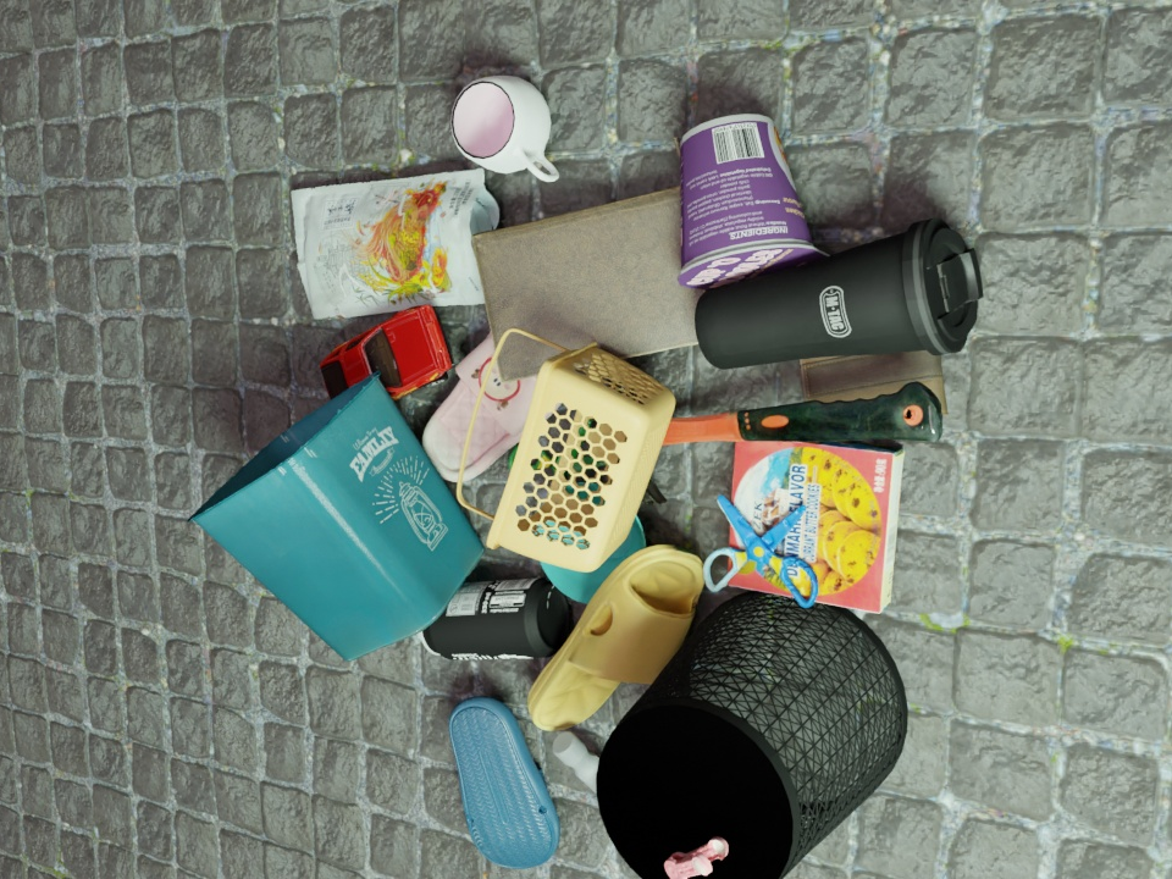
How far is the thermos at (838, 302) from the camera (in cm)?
92.4
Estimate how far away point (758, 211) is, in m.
0.90
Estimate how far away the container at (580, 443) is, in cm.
101.2
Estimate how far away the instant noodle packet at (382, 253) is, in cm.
118.1
